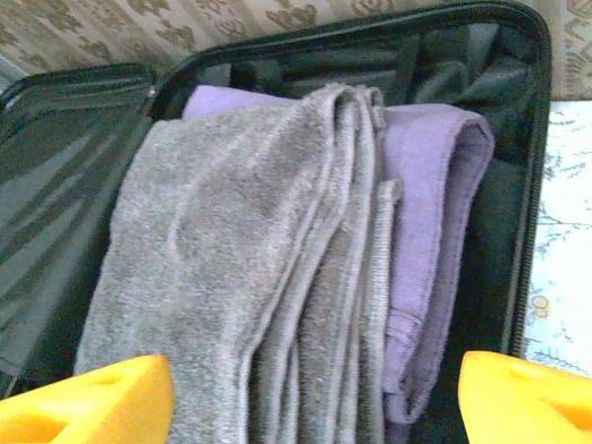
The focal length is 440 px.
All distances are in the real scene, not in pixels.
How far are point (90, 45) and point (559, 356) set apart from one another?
0.548m

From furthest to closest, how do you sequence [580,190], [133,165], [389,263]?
[133,165] > [580,190] > [389,263]

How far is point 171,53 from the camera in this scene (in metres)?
0.470

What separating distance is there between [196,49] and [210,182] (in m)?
0.231

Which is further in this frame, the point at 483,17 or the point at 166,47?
the point at 166,47

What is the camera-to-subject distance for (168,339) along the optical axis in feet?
0.835

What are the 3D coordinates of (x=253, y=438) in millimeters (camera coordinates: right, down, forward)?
(-19, 95, 197)

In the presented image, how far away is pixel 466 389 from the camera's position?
0.091m

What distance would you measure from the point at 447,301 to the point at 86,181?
34.6 cm

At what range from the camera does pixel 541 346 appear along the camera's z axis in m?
0.265

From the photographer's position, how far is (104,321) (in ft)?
0.975

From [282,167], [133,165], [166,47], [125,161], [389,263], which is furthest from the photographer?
[166,47]

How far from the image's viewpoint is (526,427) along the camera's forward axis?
2.64 inches

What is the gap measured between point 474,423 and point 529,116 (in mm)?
202

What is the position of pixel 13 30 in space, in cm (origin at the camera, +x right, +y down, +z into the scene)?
(-34.2, -23.3, 53.3)

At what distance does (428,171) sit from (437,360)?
93 millimetres

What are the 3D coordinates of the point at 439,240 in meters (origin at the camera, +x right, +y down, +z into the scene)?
(0.069, 0.009, 0.213)

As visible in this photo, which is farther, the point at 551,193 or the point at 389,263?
the point at 551,193

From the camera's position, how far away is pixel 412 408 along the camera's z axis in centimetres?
20.6

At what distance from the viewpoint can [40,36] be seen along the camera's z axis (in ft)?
1.729

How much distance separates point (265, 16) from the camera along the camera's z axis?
1.204ft

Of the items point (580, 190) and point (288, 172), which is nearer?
point (288, 172)

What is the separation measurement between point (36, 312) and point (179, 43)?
282mm
